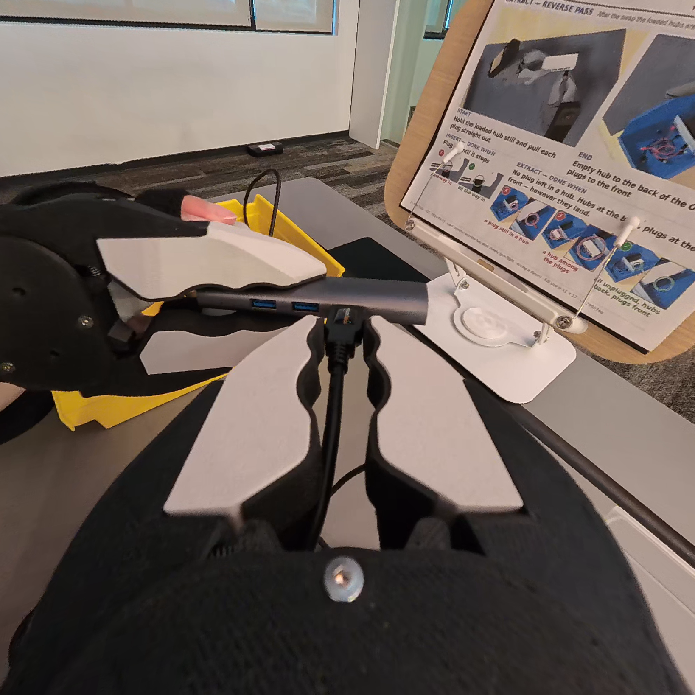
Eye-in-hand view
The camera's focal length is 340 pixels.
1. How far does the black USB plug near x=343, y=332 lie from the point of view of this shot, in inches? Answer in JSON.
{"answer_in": 5.3}
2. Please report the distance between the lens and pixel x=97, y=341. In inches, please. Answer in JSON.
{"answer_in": 6.0}
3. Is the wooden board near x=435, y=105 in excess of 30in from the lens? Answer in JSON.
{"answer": false}
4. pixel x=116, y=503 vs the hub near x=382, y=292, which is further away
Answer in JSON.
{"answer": "hub near x=382, y=292"}
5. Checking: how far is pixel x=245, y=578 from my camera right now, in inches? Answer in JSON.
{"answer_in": 2.0}
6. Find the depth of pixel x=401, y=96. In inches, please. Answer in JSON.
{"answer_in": 122.6}
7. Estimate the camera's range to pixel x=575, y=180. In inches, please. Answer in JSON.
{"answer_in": 11.4}
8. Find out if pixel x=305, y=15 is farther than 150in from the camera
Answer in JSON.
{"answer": false}
